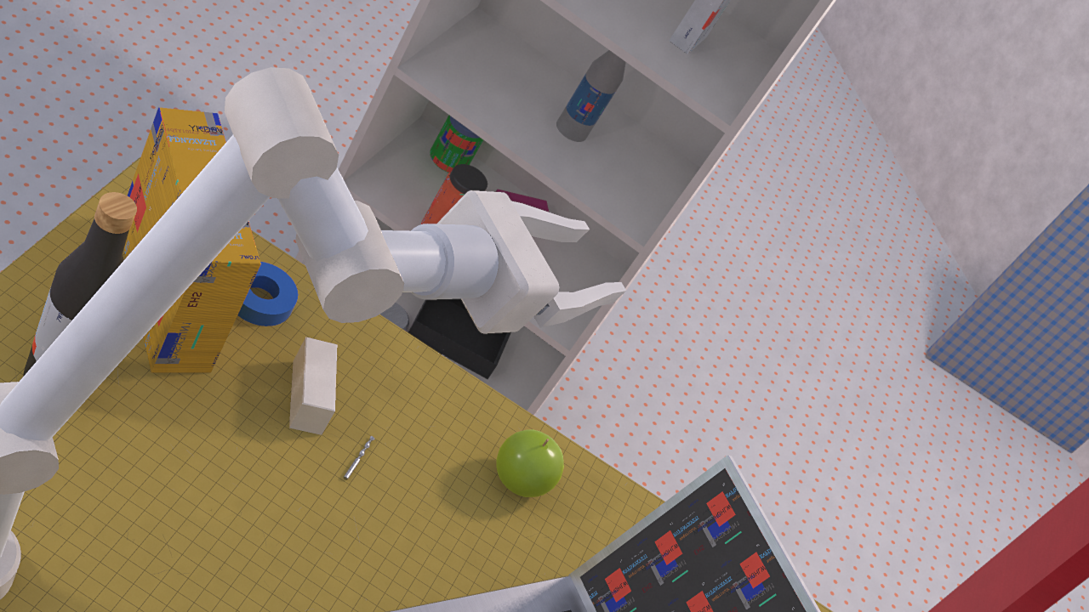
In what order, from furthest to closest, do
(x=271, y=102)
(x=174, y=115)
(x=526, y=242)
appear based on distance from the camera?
(x=174, y=115) → (x=526, y=242) → (x=271, y=102)

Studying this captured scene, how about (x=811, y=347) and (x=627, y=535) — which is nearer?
(x=627, y=535)

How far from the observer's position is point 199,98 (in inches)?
119.92

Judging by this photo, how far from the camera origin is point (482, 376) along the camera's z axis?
285.2 centimetres

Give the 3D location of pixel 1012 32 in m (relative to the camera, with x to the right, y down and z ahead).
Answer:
(1.253, -0.732, 3.858)

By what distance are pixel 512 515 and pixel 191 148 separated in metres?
0.475

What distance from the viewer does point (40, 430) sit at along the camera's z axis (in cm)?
100.3

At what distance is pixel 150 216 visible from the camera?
1.377 metres

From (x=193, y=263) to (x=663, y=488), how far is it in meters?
2.059

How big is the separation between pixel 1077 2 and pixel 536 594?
113.39 inches

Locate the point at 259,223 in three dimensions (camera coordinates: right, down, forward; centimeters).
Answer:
(-56.9, -16.4, 288.0)

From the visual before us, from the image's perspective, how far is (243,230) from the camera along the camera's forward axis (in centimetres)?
130.6

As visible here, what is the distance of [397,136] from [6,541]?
173.3 cm

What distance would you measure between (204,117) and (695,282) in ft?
6.961

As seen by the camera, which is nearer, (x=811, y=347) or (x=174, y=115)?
(x=174, y=115)

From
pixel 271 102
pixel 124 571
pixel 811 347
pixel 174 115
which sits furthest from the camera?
pixel 811 347

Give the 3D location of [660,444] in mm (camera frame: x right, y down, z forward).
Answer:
(240, 285, 2974)

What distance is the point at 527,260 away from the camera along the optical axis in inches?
40.74

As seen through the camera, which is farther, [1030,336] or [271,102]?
[1030,336]

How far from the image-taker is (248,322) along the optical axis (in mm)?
1457

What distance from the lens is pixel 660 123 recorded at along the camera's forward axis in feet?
8.607

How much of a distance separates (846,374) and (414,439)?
213.4 centimetres

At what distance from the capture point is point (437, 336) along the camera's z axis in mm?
2816
